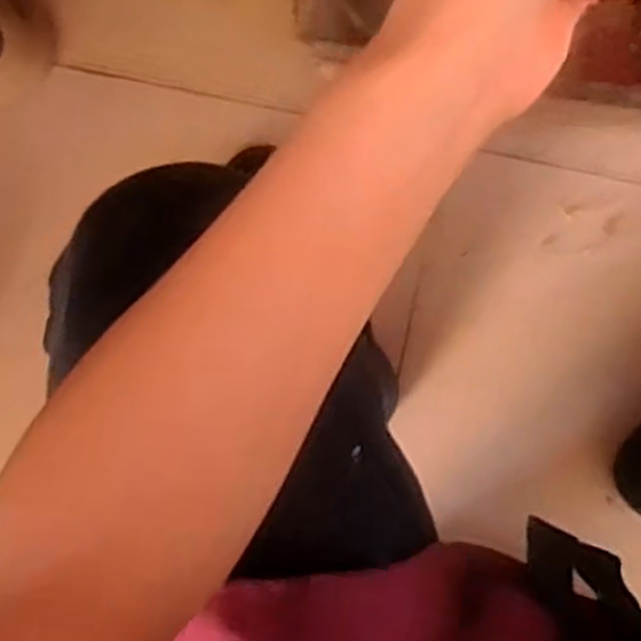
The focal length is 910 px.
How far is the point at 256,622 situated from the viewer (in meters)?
0.342

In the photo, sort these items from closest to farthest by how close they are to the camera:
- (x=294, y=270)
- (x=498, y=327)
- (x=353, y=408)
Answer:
(x=294, y=270) → (x=353, y=408) → (x=498, y=327)

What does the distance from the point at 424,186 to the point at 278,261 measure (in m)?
0.045

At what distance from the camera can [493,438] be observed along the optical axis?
762 millimetres

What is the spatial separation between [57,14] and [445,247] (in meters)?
0.372

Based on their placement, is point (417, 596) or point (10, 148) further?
point (10, 148)

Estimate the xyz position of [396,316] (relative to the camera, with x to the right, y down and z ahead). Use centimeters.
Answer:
(6.2, -0.5, 74.8)

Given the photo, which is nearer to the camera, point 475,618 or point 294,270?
point 294,270

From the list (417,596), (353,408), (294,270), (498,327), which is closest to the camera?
(294,270)

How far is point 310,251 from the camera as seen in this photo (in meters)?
0.251

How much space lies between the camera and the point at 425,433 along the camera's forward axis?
2.494 ft

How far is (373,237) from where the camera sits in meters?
0.255

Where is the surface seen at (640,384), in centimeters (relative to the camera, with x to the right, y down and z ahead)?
(25.7, 4.8, 74.8)

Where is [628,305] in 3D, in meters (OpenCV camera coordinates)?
(0.246, -0.015, 0.734)

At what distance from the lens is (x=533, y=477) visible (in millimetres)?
767

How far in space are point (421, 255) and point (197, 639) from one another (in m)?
0.450

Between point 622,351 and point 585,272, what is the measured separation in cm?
7.0

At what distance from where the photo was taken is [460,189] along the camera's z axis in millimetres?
731

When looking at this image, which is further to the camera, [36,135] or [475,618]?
[36,135]

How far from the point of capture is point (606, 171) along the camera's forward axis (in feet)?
2.357

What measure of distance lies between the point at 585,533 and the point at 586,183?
11.09 inches

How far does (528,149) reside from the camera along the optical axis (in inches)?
28.25

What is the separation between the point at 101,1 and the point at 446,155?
1.917ft
